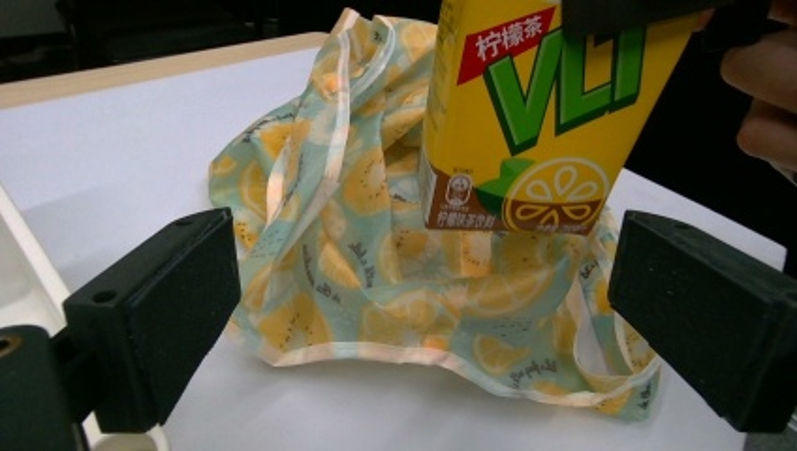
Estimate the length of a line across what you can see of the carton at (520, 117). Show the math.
Actual span ≈ 6.8 cm
Edges: (427, 107), (638, 131)
Apparent span = √((638 - 427)² + (131 - 107)²) = 212 px
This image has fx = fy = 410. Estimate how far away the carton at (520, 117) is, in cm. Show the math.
Distance from the camera = focal length · actual span / apparent span = 410 · 6.8 / 212 = 13.2 cm
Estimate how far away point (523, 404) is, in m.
0.198
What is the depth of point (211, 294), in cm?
8.0
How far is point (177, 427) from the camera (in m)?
0.168
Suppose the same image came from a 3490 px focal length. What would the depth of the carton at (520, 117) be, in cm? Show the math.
Distance from the camera = focal length · actual span / apparent span = 3490 · 6.8 / 212 = 111.9 cm
